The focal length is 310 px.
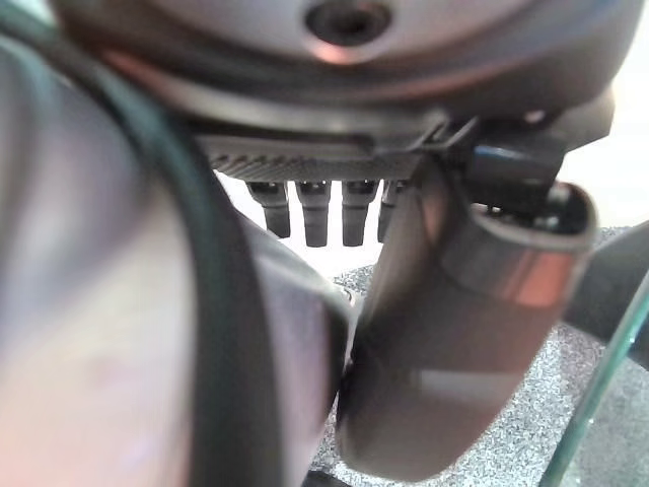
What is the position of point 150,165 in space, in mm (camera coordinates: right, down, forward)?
(-35, -17, 57)

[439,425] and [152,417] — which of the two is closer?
[152,417]

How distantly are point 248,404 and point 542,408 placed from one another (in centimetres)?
59.6

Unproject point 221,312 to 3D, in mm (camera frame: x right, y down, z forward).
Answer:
(-23, 11, 60)

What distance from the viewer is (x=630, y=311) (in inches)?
6.90

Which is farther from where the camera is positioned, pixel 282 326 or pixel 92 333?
pixel 282 326

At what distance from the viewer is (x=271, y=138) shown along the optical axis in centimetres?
6.3

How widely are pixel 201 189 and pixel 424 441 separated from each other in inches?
3.28

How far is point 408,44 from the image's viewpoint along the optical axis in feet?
0.149

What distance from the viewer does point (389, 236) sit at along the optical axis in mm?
74

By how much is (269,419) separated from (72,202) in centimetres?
5.4

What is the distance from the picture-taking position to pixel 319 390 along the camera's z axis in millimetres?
83

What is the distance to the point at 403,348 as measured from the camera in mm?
70

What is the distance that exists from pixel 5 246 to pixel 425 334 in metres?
0.071

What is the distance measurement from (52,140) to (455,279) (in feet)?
0.233

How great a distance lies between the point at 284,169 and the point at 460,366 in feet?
0.211

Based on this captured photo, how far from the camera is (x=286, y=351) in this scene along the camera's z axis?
0.072 metres

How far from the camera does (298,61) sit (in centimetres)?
4.9

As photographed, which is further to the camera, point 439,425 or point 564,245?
point 439,425

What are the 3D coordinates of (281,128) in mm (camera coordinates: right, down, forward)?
(-12, -25, 60)

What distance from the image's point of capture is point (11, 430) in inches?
1.56
